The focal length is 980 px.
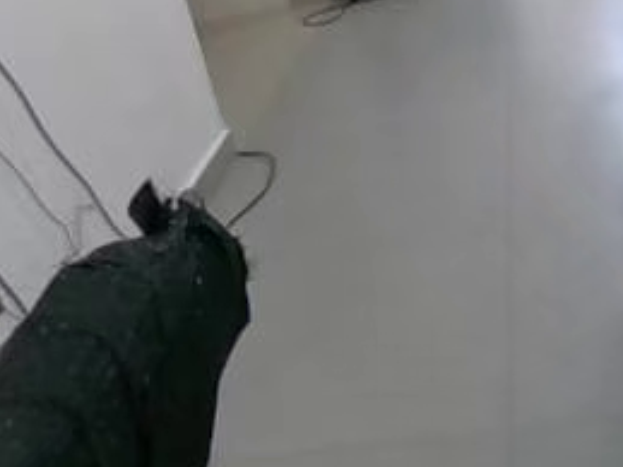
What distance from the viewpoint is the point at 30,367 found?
3.09 inches

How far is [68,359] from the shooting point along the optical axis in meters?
0.08

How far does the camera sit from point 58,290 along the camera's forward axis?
0.09 metres

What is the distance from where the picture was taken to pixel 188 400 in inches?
3.50

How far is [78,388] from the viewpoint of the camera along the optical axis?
76 millimetres

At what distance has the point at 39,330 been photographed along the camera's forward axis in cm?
8.3

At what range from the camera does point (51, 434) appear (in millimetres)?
72
